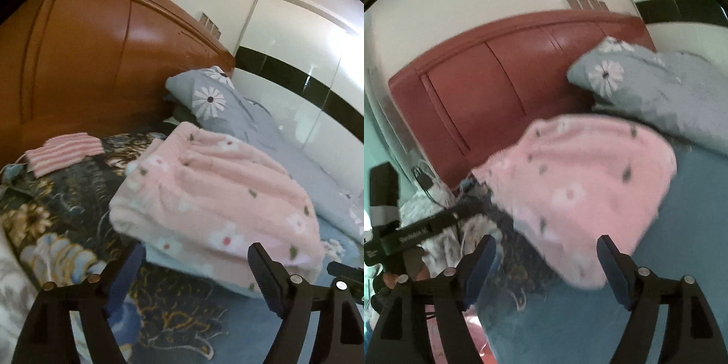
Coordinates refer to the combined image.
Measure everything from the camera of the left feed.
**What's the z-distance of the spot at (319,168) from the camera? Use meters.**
1.015 m.

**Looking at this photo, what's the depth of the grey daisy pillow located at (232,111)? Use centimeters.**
62.0 cm.

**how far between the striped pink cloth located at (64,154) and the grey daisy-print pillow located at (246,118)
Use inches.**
28.1 in.

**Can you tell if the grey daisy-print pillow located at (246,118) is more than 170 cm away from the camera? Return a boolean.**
False

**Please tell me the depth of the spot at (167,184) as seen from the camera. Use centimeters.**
18.4 cm.

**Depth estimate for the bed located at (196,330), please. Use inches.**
6.3 in.

